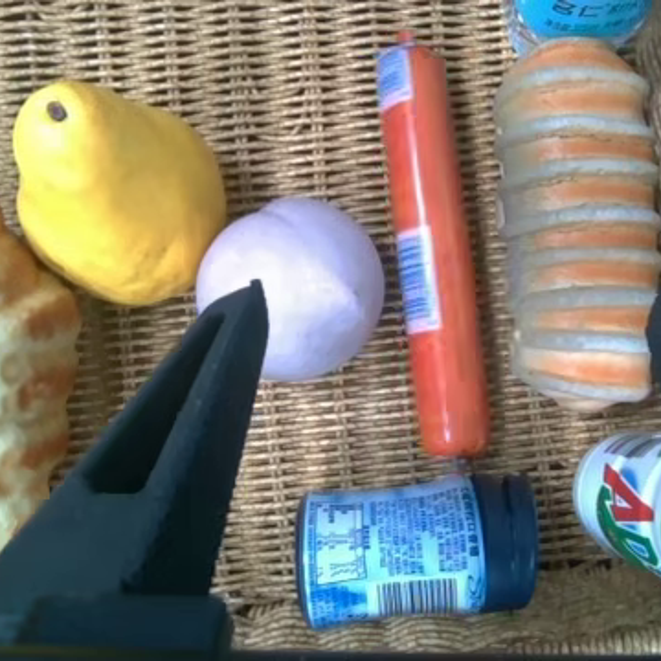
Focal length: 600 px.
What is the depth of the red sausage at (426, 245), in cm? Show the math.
Real size: about 2.8 cm
Edges: (397, 249), (468, 240)
Apparent size = sqrt((468 - 397)^2 + (249 - 240)^2) = 72 px
Distance from the camera = focal length * real size / apparent size = 600 * 2.8 / 72 = 23.3 cm
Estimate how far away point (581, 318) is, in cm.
22.2
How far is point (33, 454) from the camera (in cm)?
20.5
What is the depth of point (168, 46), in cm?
25.5
